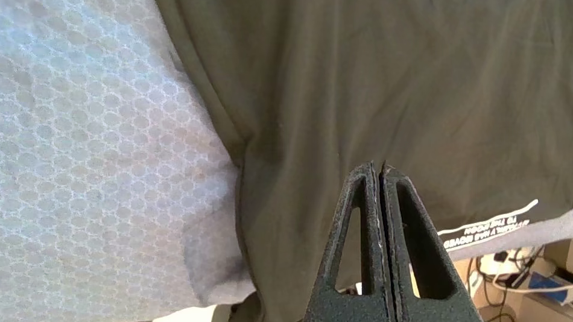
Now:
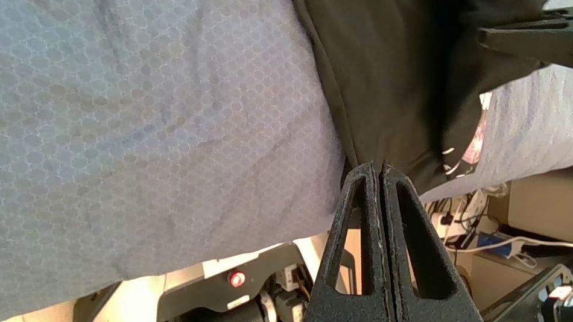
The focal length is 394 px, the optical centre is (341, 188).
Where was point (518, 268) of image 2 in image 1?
[572, 317]
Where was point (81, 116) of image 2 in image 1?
[196, 156]
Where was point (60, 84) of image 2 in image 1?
[183, 125]
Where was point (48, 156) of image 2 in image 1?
[162, 192]
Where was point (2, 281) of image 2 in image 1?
[103, 303]
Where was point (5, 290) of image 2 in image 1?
[103, 311]
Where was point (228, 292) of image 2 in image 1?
hidden
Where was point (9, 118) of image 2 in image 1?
[135, 156]
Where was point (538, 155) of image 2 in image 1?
out of view
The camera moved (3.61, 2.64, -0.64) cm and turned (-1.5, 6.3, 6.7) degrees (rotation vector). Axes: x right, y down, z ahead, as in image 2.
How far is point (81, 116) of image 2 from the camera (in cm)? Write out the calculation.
In image 1: (196, 156)
Lens distortion: small
Corrected for the turn = (196, 156) rotated by (1.5, -6.3, -6.7) degrees = (141, 164)
Shift in x = 141 - 81 = 60 px
Pixels from centre = 141 - 341 = -200 px
Depth = (focal length * move right - pixels from centre * move ahead) / shift = (394 * 3.61 - (-200) * (-0.64)) / 60 = (1422.34 - 128) / 60 = 1294.34 / 60 = 21.6 cm
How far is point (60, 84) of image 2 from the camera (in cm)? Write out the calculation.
In image 1: (183, 125)
Lens distortion: small
Corrected for the turn = (183, 125) rotated by (1.5, -6.3, -6.7) degrees = (122, 133)
Shift in x = 122 - 60 = 62 px
Pixels from centre = 122 - 341 = -219 px
Depth = (focal length * move right - pixels from centre * move ahead) / shift = (394 * 3.61 - (-219) * (-0.64)) / 62 = (1422.34 - 140.16) / 62 = 1282.18 / 62 = 20.7 cm
